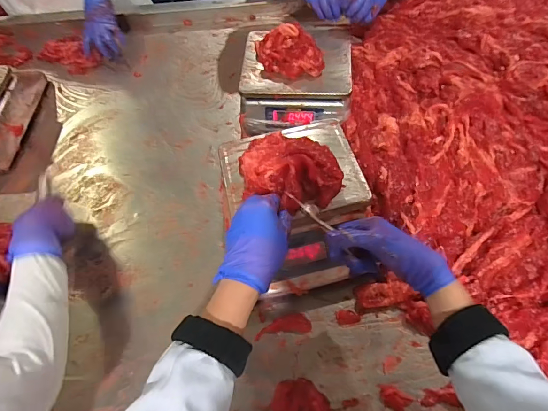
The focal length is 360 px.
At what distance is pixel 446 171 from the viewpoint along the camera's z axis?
0.614 metres

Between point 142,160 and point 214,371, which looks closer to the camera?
point 214,371

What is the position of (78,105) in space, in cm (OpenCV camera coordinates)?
(-46.9, -24.0, 88.3)

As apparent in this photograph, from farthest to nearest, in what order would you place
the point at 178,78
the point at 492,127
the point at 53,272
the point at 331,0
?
the point at 178,78 > the point at 331,0 > the point at 492,127 > the point at 53,272

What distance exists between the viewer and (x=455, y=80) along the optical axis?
70.2 cm

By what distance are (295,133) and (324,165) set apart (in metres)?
0.114

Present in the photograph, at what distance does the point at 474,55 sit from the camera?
2.397 ft

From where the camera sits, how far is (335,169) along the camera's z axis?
1.682 ft

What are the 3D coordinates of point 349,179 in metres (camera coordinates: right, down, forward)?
(0.113, -0.039, 0.542)

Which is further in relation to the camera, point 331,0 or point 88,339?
point 331,0

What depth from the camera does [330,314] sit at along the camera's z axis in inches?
23.01

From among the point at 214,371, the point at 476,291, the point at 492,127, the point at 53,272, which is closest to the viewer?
the point at 214,371

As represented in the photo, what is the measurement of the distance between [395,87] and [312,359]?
576mm

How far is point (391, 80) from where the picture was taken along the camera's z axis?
0.794 meters

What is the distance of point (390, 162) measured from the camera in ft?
2.115

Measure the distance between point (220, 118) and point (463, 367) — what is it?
0.666m

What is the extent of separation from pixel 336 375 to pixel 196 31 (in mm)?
870

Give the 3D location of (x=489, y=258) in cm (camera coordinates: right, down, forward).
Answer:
(34.0, 8.3, 56.8)

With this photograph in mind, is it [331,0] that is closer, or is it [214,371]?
[214,371]

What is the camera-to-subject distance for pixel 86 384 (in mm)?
585

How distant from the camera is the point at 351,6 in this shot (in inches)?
28.93

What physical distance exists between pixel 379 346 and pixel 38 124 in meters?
0.871

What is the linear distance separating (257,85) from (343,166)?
27.6 cm
